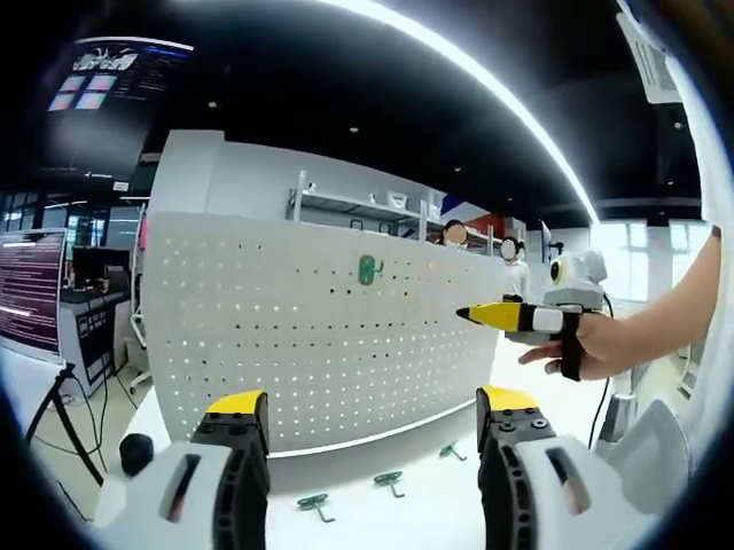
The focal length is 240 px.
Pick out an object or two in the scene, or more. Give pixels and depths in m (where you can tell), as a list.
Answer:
- white pegboard (310,355): 0.325 m
- white table (424,510)

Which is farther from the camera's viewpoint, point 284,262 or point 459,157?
point 459,157

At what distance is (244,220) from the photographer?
27.3cm

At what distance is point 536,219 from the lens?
4.429 m

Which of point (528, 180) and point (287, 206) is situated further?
point (528, 180)

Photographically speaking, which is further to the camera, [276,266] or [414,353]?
[414,353]

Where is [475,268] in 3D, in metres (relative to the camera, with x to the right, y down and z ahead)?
(0.226, -0.024, 0.488)

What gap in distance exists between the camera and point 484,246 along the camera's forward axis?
373.3 centimetres

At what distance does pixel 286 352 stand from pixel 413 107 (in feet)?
8.397

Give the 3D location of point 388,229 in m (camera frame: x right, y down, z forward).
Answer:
(0.248, -0.689, 3.299)

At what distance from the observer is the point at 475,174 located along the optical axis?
3.192 metres

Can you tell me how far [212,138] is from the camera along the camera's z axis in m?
1.971

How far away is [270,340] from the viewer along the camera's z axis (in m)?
0.297

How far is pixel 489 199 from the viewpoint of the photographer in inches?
153.82

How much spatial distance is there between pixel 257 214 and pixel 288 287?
262.1 cm

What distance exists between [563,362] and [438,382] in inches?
10.95

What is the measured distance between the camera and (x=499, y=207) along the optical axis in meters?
4.204

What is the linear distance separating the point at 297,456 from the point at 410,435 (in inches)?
8.59
